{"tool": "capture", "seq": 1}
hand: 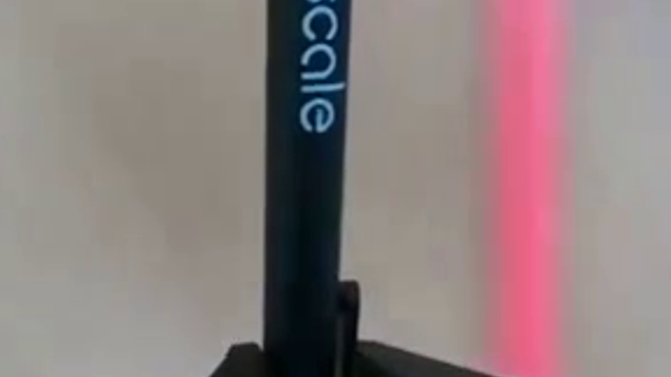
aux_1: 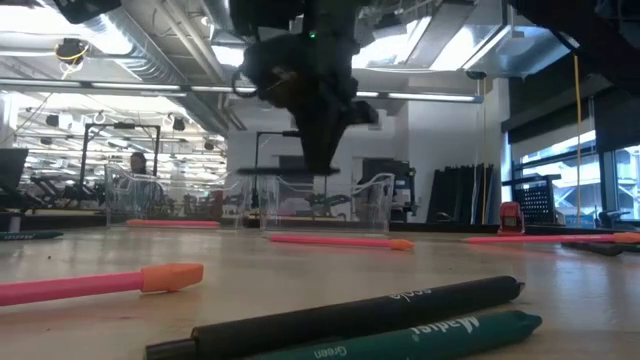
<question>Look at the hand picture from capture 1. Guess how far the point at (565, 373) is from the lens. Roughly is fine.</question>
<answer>About 19 cm</answer>
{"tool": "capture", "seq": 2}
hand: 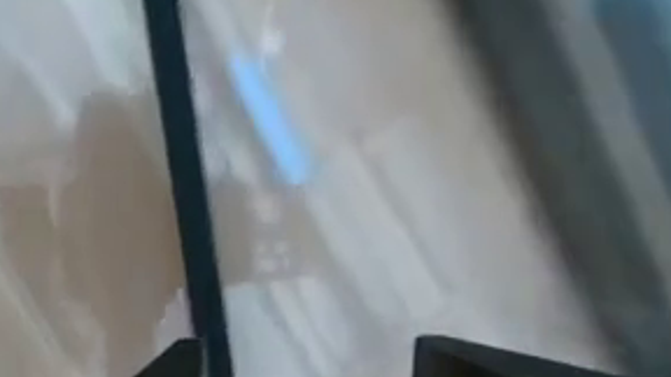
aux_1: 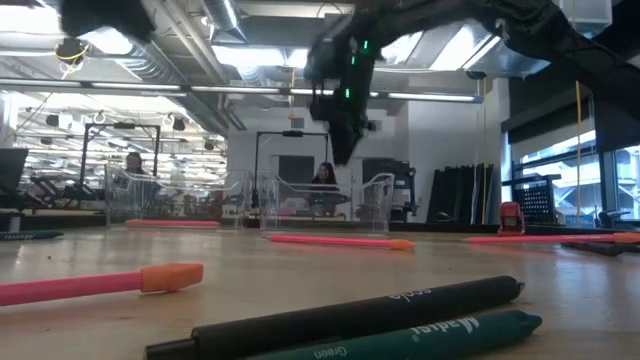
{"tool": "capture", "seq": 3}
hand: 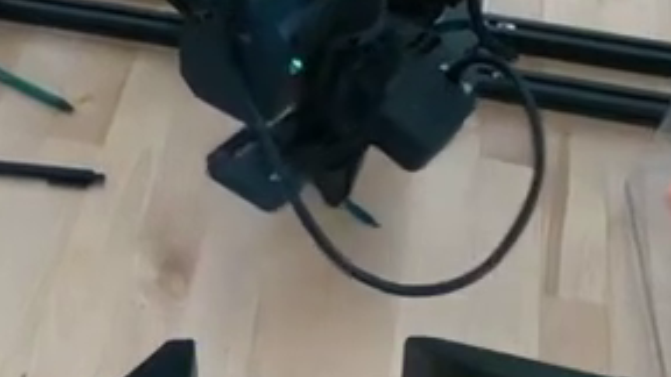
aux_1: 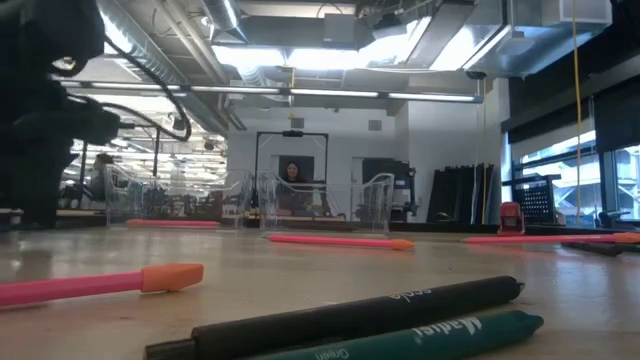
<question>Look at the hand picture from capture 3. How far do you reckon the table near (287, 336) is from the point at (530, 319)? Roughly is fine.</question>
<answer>About 17 cm</answer>
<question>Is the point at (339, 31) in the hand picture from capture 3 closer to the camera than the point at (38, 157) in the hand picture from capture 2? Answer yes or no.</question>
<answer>No</answer>
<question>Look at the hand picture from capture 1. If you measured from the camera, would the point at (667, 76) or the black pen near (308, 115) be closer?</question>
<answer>The black pen near (308, 115)</answer>
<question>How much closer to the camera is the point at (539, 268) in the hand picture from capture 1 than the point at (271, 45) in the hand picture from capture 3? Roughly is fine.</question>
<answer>17 cm</answer>
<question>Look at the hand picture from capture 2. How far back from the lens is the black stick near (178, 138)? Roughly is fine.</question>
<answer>About 22 cm</answer>
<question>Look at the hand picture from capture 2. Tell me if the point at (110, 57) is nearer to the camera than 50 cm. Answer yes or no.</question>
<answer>Yes</answer>
